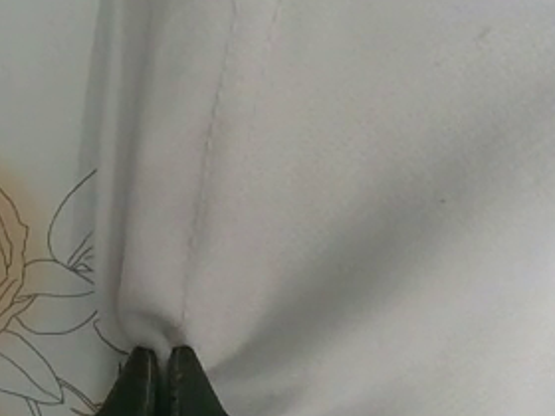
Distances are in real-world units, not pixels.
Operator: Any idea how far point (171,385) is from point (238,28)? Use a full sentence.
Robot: The direct distance between point (171,385) and point (238,28) works out to 6.0 cm.
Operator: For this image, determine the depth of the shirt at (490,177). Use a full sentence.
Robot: The camera sees the shirt at (490,177) at a depth of 14.5 cm.
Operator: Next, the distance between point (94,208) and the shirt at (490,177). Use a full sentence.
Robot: The straight-line distance between point (94,208) and the shirt at (490,177) is 7.1 cm.
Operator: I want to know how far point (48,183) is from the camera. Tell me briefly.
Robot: The z-distance from the camera to point (48,183) is 13.7 cm.
